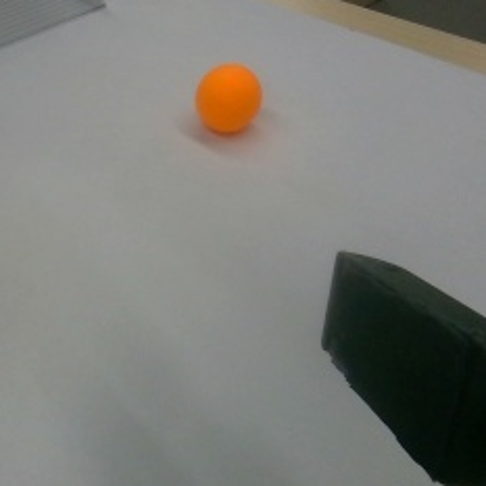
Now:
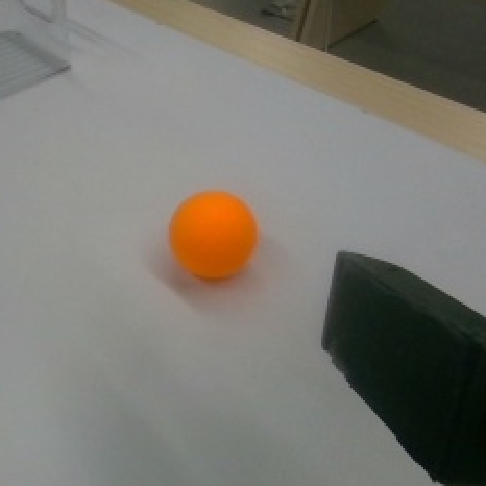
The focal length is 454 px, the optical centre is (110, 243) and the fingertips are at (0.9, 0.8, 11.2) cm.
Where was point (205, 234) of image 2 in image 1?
[222, 95]
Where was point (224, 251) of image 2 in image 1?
[236, 107]
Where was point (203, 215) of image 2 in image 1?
[221, 82]
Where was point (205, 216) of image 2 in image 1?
[222, 82]
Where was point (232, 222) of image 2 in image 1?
[243, 86]
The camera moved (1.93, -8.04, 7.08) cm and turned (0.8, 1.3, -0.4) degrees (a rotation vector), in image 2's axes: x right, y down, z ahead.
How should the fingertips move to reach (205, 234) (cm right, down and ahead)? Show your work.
In image 1: (222, 95)
Lens distortion: small
Without the rotation = (222, 95) rotated by (-0.8, -1.3, 0.4) degrees = (212, 103)
Shift in y = 103 - 234 = -131 px
Pixels from centre = 103 - 243 = -140 px
Depth = (focal length · move down - pixels from centre · move ahead) / shift = (454 · (-8.04) - (-140) · 7.08) / (-131) = (-3650.16 - (-991.2)) / (-131) = -2658.96 / (-131) = 20.3 cm
Right of the camera = (x - centre x) · depth / focal length = (205 - 110) · 20.3 / 454 = 4.2 cm
Down from the camera = (y - centre y) · depth / focal length = (234 - 243) · 20.3 / 454 = -0.4 cm
From the fingertips = (right, down, depth) - fingertips = (4.2, -0.4, 20.3) - (0.9, 0.8, 11.2) = (3.3, -1.2, 9.1) cm
Between the fingers? no
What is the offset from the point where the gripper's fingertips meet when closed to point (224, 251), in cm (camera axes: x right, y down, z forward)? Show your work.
In image 1: (236, 107)
Lens distortion: small
Without the rotation = (236, 107) rotated by (-0.8, -1.3, 0.4) degrees = (225, 116)
Shift in y = 116 - 251 = -135 px
Pixels from centre = 116 - 243 = -127 px
Depth = (focal length · move down - pixels from centre · move ahead) / shift = (454 · (-8.04) - (-127) · 7.08) / (-135) = (-3650.16 - (-899.16)) / (-135) = -2751 / (-135) = 20.4 cm
Right of the camera = (x - centre x) · depth / focal length = (224 - 110) · 20.4 / 454 = 5.1 cm
Down from the camera = (y - centre y) · depth / focal length = (251 - 243) · 20.4 / 454 = 0.4 cm
From the fingertips = (right, down, depth) - fingertips = (5.1, 0.4, 20.4) - (0.9, 0.8, 11.2) = (4.2, -0.4, 9.2) cm
Between the fingers? no
